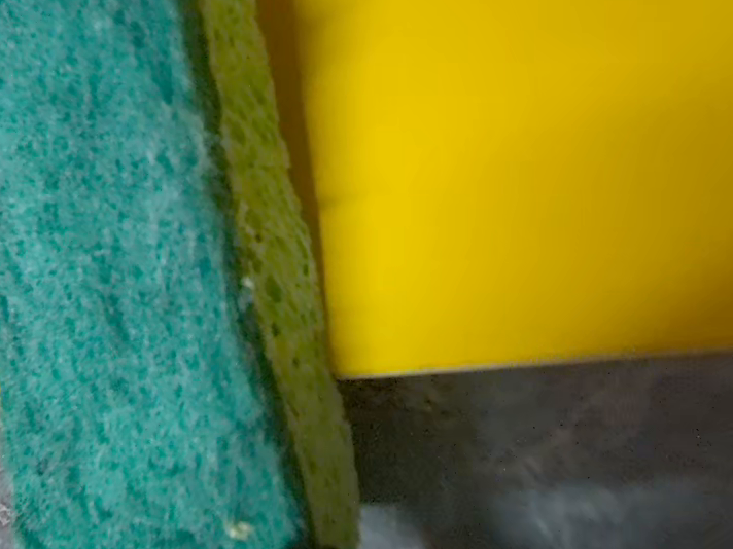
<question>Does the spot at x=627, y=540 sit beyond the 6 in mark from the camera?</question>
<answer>No</answer>
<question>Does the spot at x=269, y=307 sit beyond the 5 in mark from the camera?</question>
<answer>No</answer>
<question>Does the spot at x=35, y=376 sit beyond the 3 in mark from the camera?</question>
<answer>Yes</answer>
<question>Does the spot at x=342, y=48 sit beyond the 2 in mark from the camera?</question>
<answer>Yes</answer>
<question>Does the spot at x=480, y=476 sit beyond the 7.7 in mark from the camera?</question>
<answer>No</answer>
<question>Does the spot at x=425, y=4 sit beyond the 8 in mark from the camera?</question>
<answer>No</answer>
